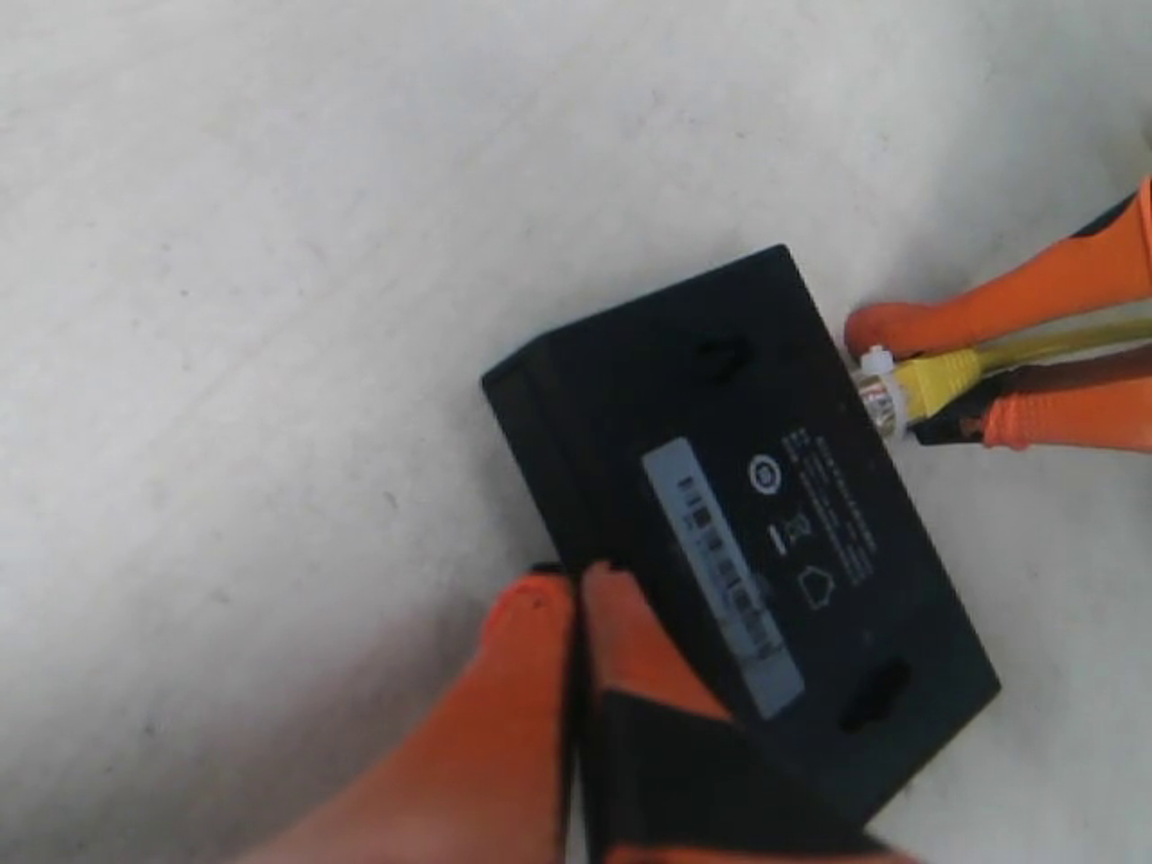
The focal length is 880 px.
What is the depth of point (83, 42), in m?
0.11
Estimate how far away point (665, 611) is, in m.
0.11
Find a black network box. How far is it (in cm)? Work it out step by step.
Location: (693, 440)
Edges: (626, 305), (874, 813)
Size in the image = sqrt((874 - 626)**2 + (813 - 305)**2) = 565 px
True size ~ 7.2 cm
Distance from the camera = focal length * true size / size in the image = 880 * 7.2 / 565 = 11.2 cm
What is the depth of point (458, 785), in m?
0.07
